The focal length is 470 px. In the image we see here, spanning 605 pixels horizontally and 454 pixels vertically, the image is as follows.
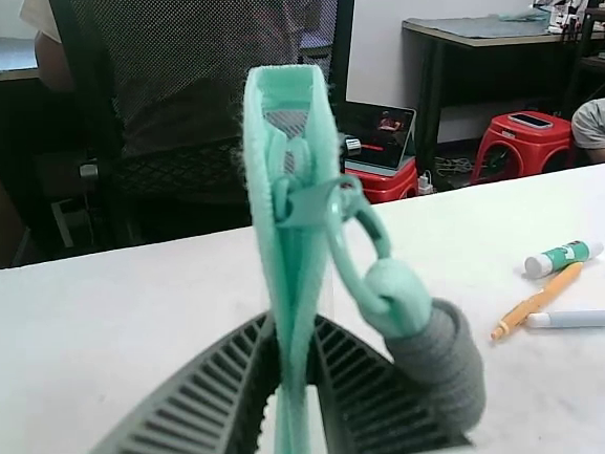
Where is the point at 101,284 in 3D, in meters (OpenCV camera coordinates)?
(-0.182, 0.052, 0.432)

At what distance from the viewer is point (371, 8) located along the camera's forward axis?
240.5cm

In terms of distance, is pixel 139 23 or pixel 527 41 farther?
pixel 527 41

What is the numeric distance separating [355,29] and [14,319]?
2.349 meters

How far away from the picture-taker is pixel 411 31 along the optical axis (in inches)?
99.18

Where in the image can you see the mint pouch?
(281, 166)

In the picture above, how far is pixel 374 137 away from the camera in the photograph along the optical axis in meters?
1.455

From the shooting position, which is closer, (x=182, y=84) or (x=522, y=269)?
(x=522, y=269)

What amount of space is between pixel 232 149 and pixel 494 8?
93.06 inches

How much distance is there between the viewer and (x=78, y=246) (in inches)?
67.12

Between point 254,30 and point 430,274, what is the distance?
0.602m

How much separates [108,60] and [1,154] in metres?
0.807

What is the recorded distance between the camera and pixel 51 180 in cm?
160.5

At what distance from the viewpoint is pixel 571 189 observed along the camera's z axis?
56.2cm

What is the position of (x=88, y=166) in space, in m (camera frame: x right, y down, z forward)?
(-0.367, -0.104, 0.824)

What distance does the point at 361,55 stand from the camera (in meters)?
2.476

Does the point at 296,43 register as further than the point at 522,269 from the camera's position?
Yes

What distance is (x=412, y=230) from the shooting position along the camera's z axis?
493 mm
